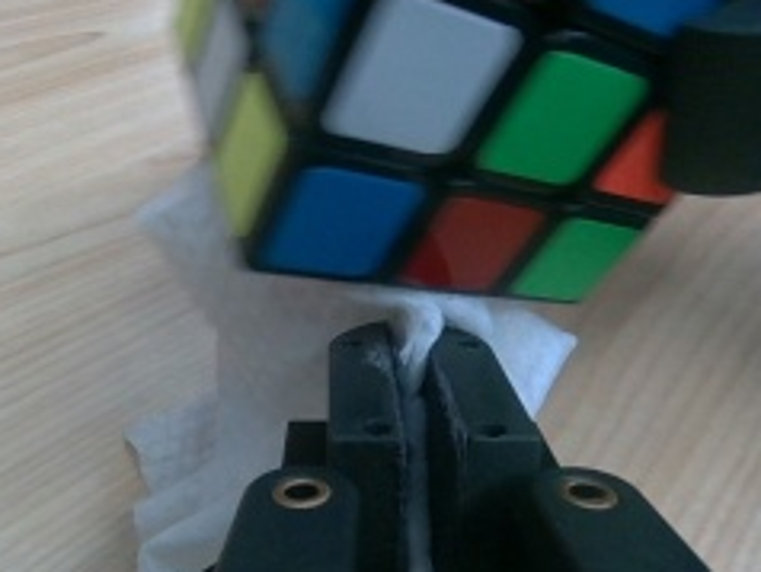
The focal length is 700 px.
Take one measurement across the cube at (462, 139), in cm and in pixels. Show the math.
Physical span ≈ 5.3 cm
Edge pixels: (209, 139), (660, 139)
Span in pixels = 660 - 209 = 451 px
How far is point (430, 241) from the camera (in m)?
0.084
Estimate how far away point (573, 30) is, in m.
0.066
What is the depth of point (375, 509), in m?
0.073
